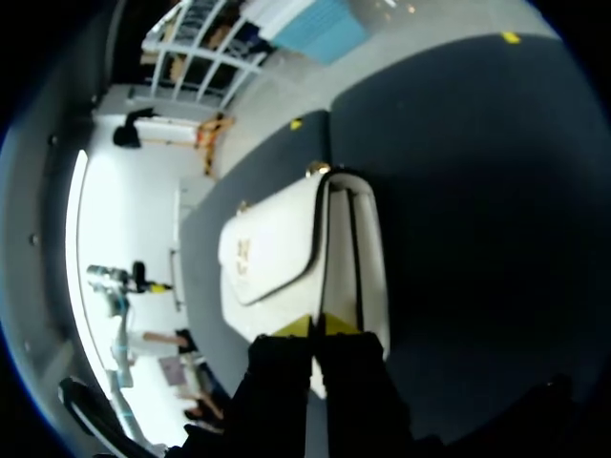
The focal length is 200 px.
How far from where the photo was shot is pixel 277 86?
1.729 meters

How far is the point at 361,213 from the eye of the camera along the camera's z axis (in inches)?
5.65

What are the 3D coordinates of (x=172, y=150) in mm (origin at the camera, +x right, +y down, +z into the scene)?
(-2162, -1323, 2300)

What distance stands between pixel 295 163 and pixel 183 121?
11.478ft

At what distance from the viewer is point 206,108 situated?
8.501 feet

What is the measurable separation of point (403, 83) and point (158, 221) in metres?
3.009

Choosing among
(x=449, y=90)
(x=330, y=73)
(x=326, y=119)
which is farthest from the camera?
(x=330, y=73)

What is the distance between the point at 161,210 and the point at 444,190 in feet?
10.041

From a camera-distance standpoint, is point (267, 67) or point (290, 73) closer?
point (290, 73)

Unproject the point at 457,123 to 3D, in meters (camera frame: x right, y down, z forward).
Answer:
(0.101, -0.081, 0.101)

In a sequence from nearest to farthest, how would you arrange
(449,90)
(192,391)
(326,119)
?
(449,90) → (326,119) → (192,391)

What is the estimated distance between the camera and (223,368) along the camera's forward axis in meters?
0.488

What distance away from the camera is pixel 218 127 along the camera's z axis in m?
2.771

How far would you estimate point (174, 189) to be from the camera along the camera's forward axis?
2348 millimetres

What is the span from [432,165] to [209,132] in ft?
11.804

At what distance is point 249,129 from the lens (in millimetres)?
2085

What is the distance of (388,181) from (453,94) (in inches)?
3.69

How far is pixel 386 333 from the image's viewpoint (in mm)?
135

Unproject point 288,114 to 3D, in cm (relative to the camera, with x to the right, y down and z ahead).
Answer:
(-23.7, -109.8, 155.4)

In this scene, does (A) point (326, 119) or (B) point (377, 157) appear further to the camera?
(A) point (326, 119)

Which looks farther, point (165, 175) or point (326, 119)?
point (165, 175)

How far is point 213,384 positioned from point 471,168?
9.554ft

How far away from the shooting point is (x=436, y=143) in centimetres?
11.5
